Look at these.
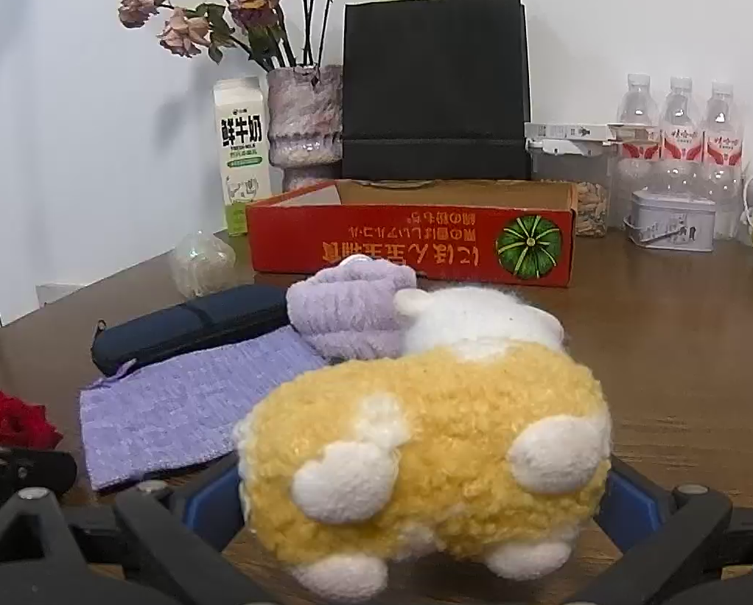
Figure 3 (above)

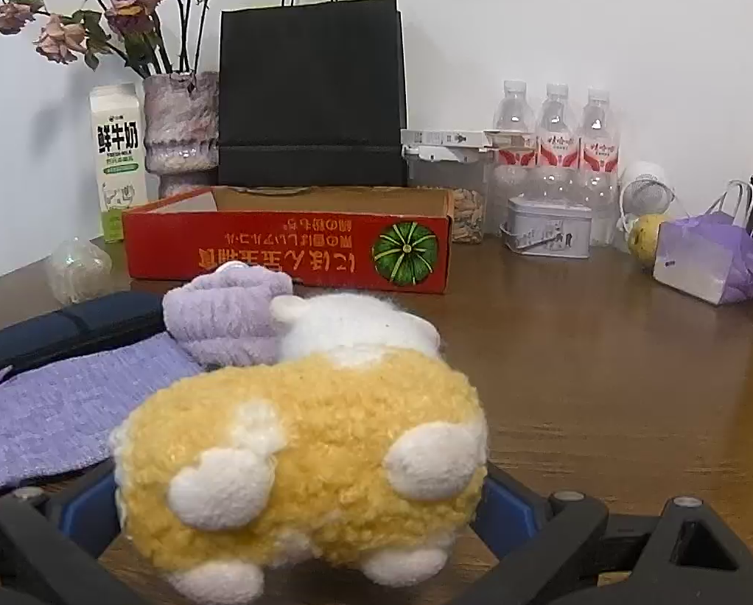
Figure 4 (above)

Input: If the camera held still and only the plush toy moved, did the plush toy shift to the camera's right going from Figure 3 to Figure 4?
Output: no
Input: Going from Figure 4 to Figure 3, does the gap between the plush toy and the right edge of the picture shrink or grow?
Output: shrink
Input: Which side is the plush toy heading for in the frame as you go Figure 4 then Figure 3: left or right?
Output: right
